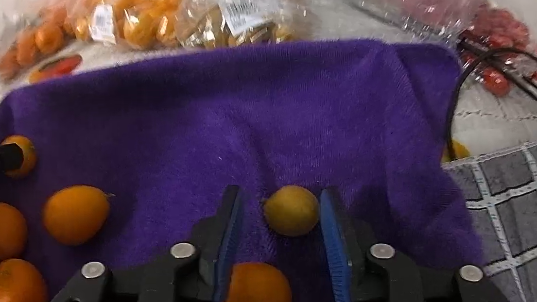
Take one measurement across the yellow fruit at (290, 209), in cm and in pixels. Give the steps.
Real size ≈ 2.4 cm
Endpoints: (290, 185), (290, 237)
Size in the image = 237 − 185 = 52 px
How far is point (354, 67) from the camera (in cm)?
17.2
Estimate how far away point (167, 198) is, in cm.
15.3
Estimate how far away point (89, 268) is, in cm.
6.1
